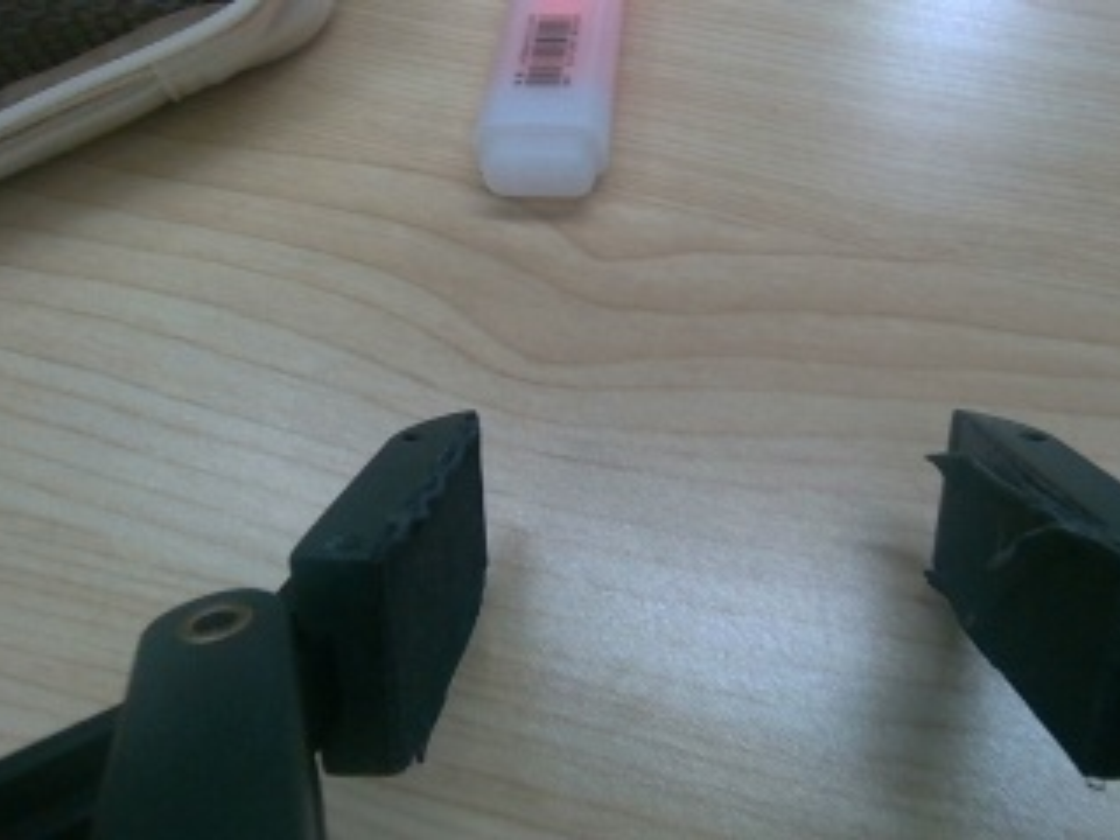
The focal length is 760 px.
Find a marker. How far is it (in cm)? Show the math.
Pixel: (547, 106)
Opposite edges: (488, 91), (610, 102)
Size in the image = sqrt((610 - 488)^2 + (102 - 91)^2) = 122 px
Physical size: about 2.3 cm
Depth = focal length * physical size / size in the image = 760 * 2.3 / 122 = 14.3 cm
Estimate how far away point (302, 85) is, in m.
0.169
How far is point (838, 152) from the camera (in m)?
0.155
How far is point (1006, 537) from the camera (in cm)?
7.7
